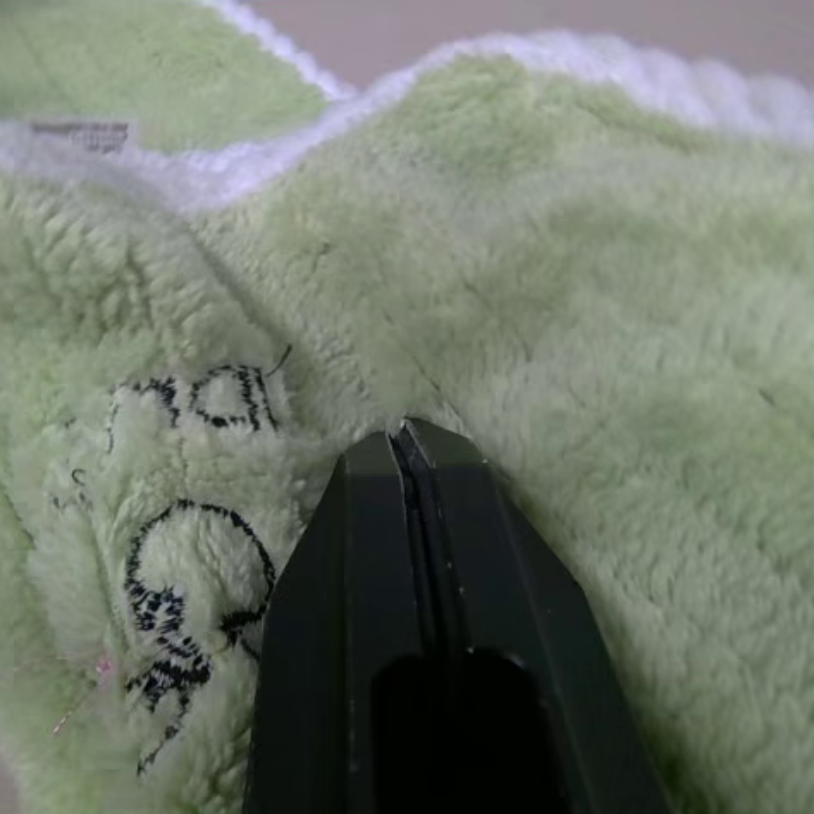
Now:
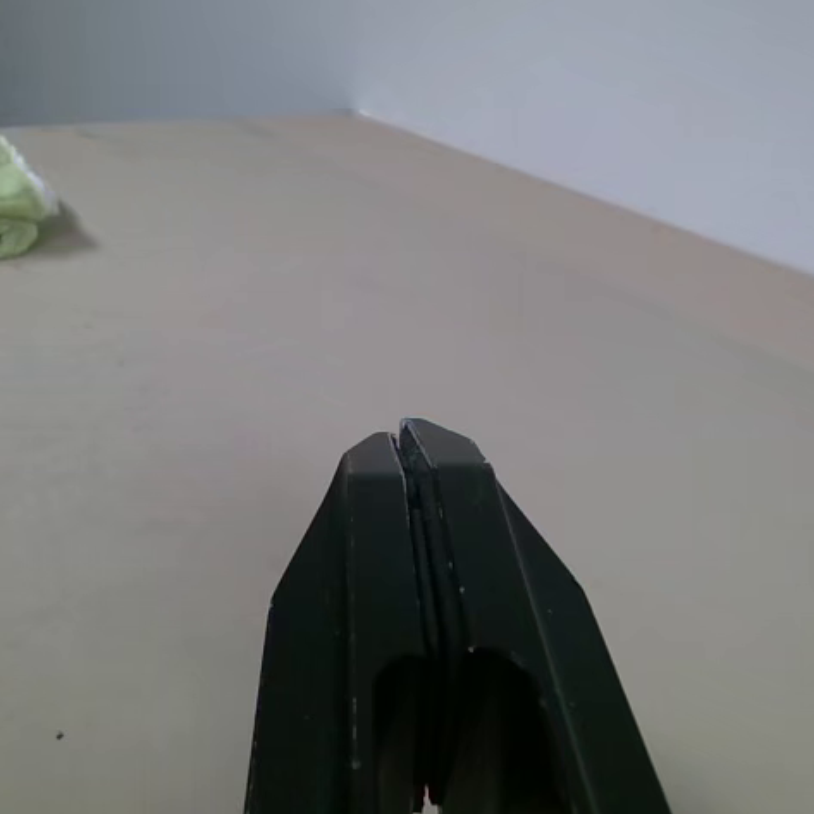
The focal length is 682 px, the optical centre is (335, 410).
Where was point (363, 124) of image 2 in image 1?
out of view
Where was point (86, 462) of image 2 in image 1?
[106, 64]
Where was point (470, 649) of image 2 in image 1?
on the gripper
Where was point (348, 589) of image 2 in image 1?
on the gripper
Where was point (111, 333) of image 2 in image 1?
out of view
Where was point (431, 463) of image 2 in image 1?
on the gripper
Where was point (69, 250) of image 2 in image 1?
out of view
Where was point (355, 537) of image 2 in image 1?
on the gripper
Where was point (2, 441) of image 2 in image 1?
out of view
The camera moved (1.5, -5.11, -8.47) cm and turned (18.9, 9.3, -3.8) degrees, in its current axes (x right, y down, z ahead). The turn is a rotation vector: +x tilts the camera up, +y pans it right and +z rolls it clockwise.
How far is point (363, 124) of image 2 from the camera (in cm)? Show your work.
In image 1: out of view, so can't triangulate
Depth by eye ≈ 85.0 cm
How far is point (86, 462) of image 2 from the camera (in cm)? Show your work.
In image 1: (106, 64)
Lens distortion: small
Without the rotation = (106, 64) rotated by (-18.9, -9.3, 3.8) degrees = (23, 285)
Parallax in y = 285 - 462 = -177 px
Pixels from centre = 285 - 410 = -125 px
Depth = (focal length · move down - pixels from centre · move ahead) / parallax = (682 · (-5.11) - (-125) · (-8.47)) / (-177) = (-3485.02 - 1058.75) / (-177) = -4543.77 / (-177) = 25.7 cm
